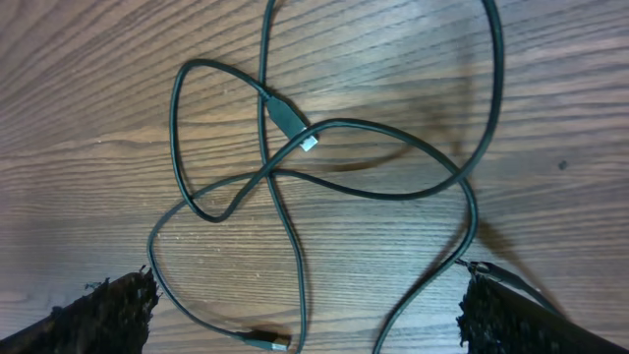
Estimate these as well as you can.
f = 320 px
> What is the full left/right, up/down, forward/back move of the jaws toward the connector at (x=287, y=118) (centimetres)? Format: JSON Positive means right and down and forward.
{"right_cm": -1.6, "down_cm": -1.9, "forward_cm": 13.1}
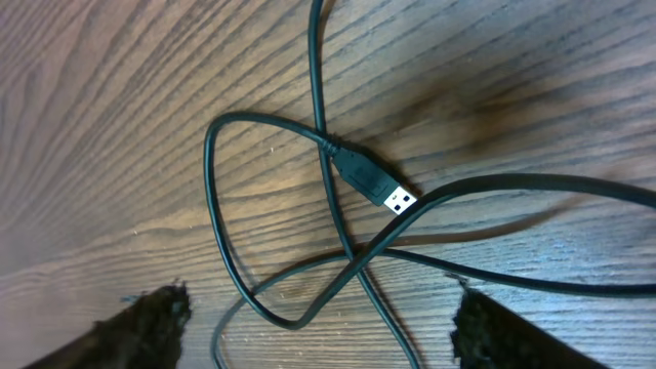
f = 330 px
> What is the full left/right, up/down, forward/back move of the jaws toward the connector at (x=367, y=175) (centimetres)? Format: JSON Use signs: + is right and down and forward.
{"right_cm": 1.8, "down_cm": -1.6, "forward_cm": 5.7}
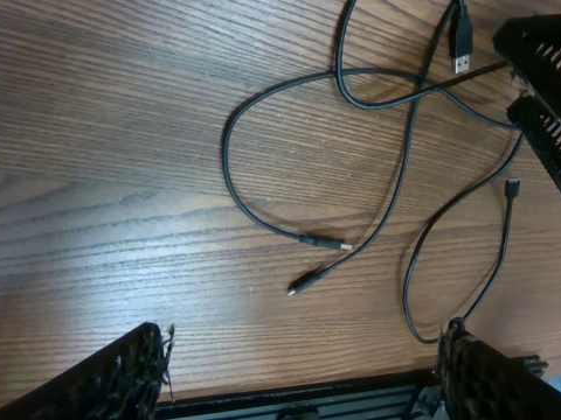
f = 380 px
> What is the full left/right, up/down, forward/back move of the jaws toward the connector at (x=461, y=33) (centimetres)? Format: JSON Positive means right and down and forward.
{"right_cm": 11.7, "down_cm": -6.7, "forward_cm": 24.6}
